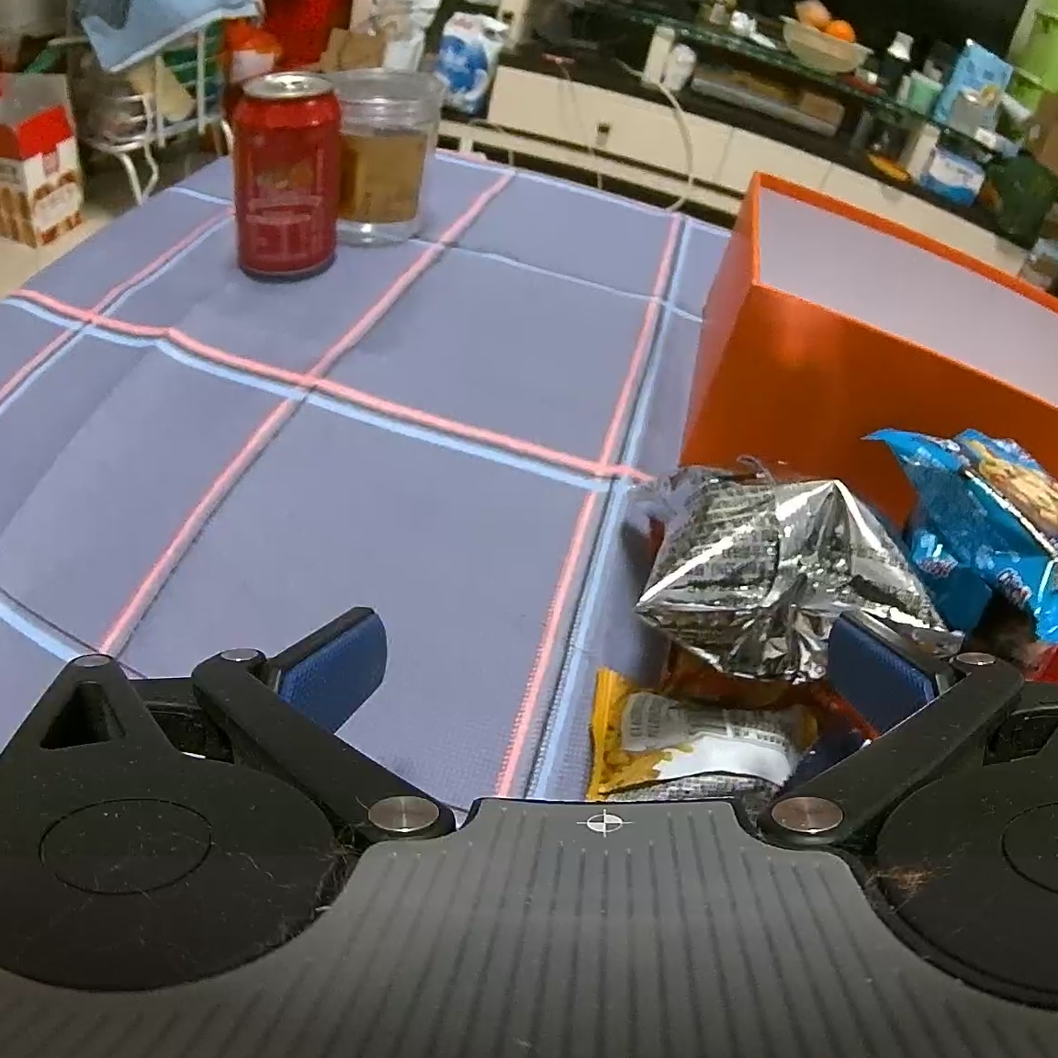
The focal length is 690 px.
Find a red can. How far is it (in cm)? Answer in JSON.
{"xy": [287, 178], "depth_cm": 32.5}
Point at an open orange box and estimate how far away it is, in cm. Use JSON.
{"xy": [829, 375], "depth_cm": 27.7}
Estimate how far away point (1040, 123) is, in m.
1.425
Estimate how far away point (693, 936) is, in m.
0.046
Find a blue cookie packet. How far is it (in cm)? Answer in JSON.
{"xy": [1004, 531], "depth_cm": 18.6}
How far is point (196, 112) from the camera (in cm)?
105.2
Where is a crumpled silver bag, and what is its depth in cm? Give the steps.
Position in the image: (772, 576)
Edge pixels: (782, 680), (800, 480)
Apparent size = √((800 - 782)² + (680 - 480)²) = 201 px
Physical size ≈ 5.7 cm
Depth = focal length × physical size / apparent size = 690 × 5.7 / 201 = 19.6 cm
